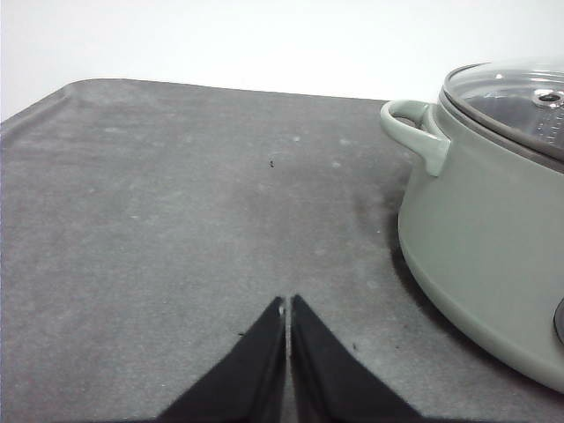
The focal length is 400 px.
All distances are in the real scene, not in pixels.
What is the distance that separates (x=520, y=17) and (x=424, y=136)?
0.571 meters

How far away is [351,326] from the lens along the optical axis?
0.893 ft

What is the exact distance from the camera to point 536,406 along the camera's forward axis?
0.231 meters

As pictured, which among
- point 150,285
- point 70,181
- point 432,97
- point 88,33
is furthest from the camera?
point 432,97

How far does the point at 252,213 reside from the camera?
381 mm

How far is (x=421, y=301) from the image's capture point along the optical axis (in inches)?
11.71

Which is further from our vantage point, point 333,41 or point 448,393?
point 333,41

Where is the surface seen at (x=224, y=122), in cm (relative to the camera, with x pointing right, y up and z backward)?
(-9.9, 12.6, -57.3)

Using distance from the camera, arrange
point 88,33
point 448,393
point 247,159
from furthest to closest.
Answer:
point 88,33
point 247,159
point 448,393

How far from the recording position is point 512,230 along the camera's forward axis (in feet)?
0.669

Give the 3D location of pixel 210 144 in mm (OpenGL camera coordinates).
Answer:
(-106, 85, -508)

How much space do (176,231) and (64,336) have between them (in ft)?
0.402

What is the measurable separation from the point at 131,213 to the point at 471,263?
28.5cm

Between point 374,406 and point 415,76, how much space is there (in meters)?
0.727

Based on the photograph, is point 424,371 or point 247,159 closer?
point 424,371

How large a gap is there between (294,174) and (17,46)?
21.81 inches

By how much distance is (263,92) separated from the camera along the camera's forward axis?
71.0cm

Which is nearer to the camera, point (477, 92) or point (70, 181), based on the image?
point (477, 92)

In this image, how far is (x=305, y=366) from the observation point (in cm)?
8.3

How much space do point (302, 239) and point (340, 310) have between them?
8.6cm

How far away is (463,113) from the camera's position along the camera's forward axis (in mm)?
236

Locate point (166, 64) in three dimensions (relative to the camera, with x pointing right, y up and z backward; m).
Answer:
(-0.217, 0.250, -0.687)

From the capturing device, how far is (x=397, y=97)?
0.728 meters
